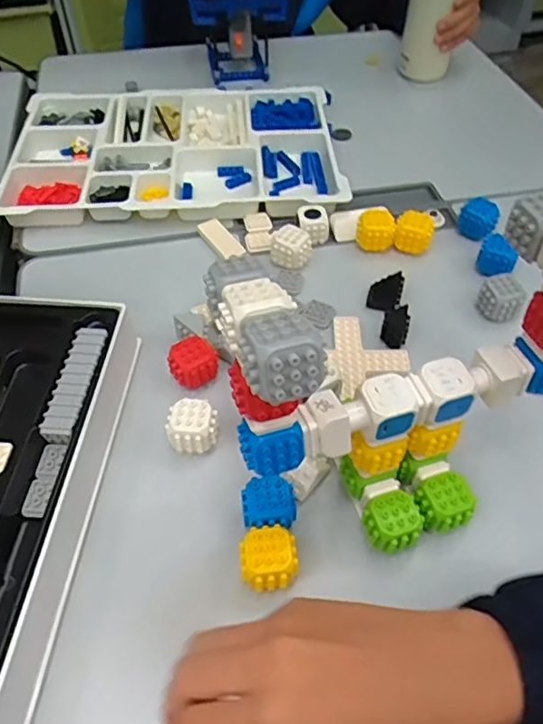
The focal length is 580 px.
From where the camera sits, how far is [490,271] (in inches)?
22.62

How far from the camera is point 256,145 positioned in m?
0.687

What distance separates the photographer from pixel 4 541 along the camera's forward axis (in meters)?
0.391

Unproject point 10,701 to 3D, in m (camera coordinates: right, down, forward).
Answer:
(-0.155, 0.202, 0.347)

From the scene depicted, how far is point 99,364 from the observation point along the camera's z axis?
0.449 m

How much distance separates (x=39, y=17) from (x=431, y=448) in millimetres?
2059

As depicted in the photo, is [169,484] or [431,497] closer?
[431,497]

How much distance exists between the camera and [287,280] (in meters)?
0.571

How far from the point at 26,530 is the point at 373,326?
1.094 ft

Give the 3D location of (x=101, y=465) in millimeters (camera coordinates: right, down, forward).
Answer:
(-129, 79, 446)

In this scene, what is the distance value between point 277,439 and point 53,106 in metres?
0.651

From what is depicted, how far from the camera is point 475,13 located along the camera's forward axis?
77.7 centimetres

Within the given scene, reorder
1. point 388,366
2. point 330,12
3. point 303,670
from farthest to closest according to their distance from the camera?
point 330,12 → point 388,366 → point 303,670

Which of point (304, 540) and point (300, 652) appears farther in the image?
point (304, 540)

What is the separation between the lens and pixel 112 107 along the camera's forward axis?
2.476 ft

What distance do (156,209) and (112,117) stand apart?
19.2 centimetres

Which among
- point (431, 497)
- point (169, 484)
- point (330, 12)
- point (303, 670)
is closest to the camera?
point (303, 670)

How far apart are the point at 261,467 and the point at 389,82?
79.3cm

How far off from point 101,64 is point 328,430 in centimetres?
81.5

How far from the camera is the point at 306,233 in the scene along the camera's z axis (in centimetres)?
57.9

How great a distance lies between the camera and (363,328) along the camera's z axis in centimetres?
54.7

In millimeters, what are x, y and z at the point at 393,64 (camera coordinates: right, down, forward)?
(187, -451, 887)

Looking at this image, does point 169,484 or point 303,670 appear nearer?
point 303,670
